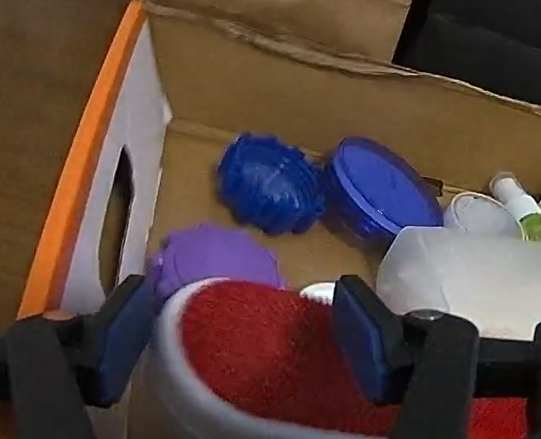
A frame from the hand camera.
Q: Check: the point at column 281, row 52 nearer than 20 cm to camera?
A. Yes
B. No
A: B.
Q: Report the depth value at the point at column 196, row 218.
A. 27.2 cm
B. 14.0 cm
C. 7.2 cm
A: A.
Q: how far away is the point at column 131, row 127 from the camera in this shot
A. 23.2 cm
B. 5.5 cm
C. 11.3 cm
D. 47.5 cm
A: A.
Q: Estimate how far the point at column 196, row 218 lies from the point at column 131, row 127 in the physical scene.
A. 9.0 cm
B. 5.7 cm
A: B.
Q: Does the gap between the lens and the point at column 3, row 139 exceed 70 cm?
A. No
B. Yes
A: A.
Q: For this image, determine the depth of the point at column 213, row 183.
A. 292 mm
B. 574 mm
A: A.
